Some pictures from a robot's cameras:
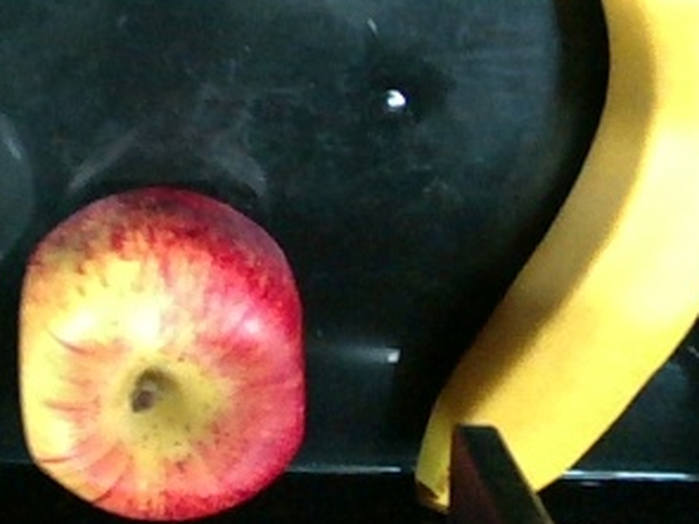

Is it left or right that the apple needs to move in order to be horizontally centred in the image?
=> Right
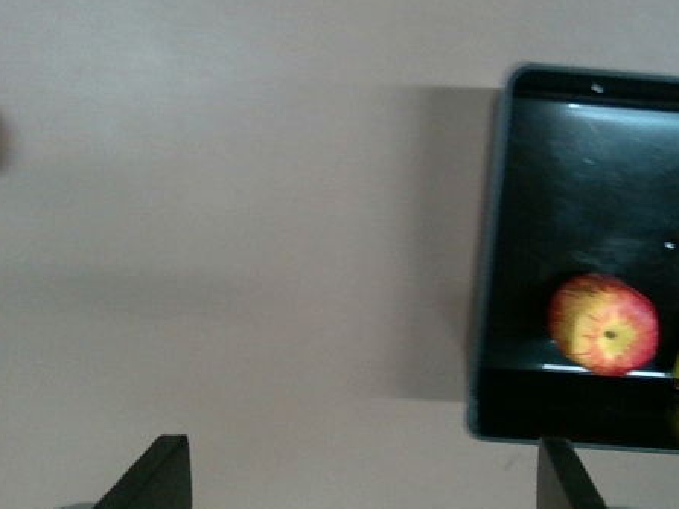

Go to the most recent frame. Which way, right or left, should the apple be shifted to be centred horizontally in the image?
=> Left
